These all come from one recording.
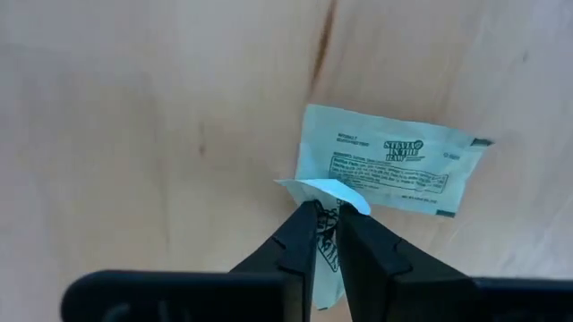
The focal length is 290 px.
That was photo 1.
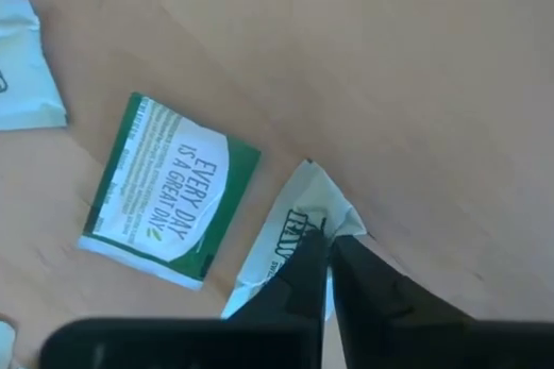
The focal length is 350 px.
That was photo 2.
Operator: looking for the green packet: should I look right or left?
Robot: Left.
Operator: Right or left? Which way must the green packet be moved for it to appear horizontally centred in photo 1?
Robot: Left.
